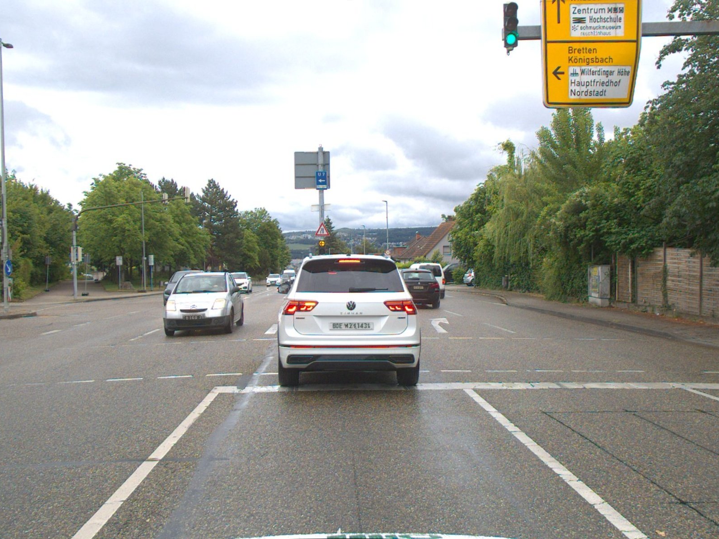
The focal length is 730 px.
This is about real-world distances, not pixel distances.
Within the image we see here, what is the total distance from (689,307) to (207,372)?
15.6 metres

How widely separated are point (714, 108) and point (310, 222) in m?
26.0

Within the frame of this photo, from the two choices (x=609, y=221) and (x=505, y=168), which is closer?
(x=609, y=221)

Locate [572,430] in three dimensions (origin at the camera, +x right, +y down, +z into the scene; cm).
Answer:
(202, 145, 691)

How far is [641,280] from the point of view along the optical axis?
2374 cm

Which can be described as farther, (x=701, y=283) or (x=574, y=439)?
(x=701, y=283)

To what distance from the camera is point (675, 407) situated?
810cm

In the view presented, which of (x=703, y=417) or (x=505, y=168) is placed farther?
(x=505, y=168)

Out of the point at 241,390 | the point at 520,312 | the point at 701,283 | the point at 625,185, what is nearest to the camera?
the point at 241,390

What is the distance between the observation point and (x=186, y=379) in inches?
400

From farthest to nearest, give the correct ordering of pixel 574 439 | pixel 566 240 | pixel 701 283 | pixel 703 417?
pixel 566 240, pixel 701 283, pixel 703 417, pixel 574 439

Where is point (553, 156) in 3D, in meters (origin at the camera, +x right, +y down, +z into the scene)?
(7.84, -4.34, 29.39)

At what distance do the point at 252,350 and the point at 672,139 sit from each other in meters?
12.1

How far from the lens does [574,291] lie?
29483mm

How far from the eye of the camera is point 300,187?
134ft

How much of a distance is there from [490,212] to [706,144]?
28659mm

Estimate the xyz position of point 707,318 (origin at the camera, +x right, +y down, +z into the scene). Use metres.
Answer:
(9.36, 1.25, 19.67)

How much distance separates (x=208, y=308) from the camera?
17.7 meters

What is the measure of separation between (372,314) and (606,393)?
305 cm

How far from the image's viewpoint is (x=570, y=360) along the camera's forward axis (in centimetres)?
1225

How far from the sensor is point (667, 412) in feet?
25.7

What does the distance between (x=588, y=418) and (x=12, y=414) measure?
6.23 metres

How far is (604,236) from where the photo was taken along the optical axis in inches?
965
